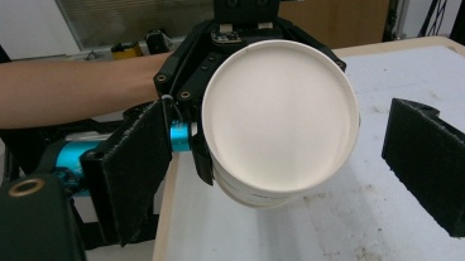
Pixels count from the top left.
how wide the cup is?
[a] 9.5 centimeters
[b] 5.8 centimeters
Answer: b
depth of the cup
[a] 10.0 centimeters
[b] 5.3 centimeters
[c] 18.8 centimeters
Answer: a
